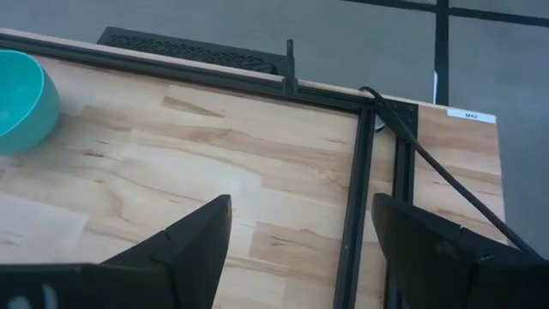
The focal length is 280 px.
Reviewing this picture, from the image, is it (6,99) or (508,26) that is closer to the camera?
(6,99)

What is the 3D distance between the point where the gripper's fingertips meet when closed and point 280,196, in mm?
255

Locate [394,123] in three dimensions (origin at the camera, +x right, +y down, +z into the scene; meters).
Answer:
(0.162, -0.045, 0.379)

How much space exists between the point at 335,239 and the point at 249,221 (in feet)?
0.357

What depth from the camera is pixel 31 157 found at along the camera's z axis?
39.3 centimetres

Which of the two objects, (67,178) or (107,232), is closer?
(107,232)

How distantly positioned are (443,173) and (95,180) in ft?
1.533

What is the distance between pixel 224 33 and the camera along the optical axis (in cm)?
162.5

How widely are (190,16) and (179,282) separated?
1.907 meters

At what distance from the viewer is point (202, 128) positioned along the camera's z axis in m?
0.404

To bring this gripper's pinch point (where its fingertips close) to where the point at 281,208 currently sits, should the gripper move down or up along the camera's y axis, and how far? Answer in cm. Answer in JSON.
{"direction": "down", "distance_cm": 4.8}

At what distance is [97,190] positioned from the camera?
37.1 cm

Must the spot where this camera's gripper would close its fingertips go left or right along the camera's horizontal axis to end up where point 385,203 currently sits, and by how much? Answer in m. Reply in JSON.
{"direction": "right", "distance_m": 0.027}

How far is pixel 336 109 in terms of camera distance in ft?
1.353

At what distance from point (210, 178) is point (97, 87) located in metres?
0.250

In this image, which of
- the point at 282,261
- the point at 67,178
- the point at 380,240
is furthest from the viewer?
the point at 67,178

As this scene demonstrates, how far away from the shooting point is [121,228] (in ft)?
1.145

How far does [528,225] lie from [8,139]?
1.674 m

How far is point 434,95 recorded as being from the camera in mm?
1448

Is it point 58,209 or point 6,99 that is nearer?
point 58,209

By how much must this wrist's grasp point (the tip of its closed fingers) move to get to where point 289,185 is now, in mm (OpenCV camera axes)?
(8, 21, 258)

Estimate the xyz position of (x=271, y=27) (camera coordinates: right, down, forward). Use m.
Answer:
(-0.023, -0.767, 1.650)

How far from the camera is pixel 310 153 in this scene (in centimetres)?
38.5

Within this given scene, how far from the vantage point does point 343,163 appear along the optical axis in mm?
379

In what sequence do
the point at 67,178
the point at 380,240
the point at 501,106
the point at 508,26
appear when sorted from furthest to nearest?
the point at 508,26 > the point at 501,106 > the point at 67,178 > the point at 380,240

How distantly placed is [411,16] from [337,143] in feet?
5.580

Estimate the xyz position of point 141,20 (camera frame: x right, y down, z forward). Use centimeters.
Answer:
(-81.5, -82.3, 167.2)
